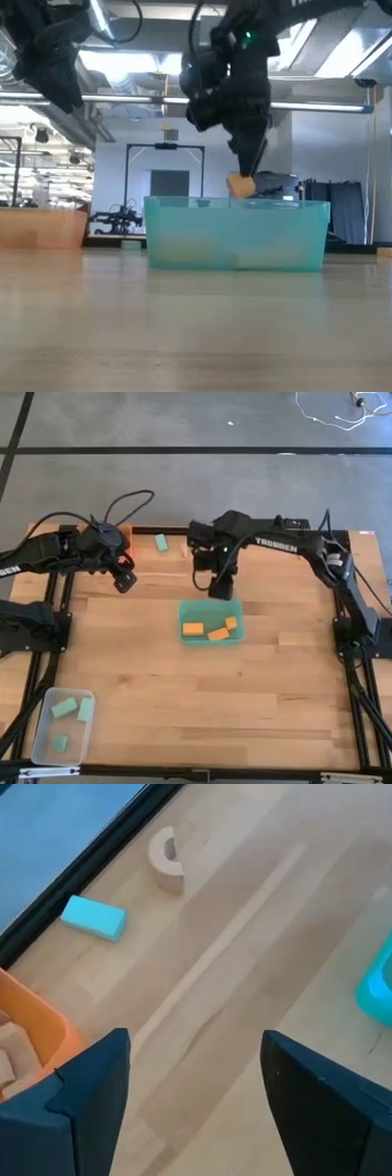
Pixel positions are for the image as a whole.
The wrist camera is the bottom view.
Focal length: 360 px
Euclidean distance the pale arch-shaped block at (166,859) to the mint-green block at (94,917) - 9.2 centimetres
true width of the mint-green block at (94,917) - 3.2 centimetres
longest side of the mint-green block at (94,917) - 6.4 centimetres
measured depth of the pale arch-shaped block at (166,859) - 35.4 centimetres
